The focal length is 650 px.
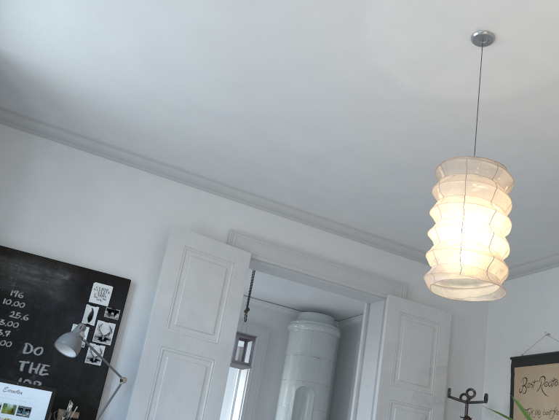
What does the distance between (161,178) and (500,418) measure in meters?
3.44

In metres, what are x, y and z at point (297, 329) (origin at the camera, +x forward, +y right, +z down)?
(7.95, 0.22, 1.49)

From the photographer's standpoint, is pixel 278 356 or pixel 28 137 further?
pixel 278 356

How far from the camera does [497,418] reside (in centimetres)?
535

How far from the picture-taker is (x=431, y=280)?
253cm

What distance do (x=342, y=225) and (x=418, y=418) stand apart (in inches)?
67.0

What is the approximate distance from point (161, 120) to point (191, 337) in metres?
1.51

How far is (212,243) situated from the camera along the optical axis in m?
4.83

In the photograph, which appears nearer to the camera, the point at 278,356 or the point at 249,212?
the point at 249,212

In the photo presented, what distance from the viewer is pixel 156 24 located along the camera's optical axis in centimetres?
336

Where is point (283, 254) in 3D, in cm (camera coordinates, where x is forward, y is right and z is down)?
(515, 3, 35)

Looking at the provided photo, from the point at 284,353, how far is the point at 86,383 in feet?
13.9

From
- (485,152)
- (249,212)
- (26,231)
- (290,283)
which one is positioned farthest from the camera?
(290,283)

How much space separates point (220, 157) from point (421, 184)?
56.4 inches

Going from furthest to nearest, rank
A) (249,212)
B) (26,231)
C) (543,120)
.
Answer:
1. (249,212)
2. (26,231)
3. (543,120)

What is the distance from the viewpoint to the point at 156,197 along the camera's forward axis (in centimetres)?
489

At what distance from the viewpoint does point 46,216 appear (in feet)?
14.8

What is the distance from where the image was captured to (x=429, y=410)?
5.24m

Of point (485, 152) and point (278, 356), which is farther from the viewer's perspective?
point (278, 356)

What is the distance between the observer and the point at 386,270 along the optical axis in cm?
555

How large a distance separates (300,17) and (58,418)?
2.76 meters

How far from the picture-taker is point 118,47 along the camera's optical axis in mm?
3614

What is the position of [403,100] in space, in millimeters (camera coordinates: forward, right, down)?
(3578, 687, -605)
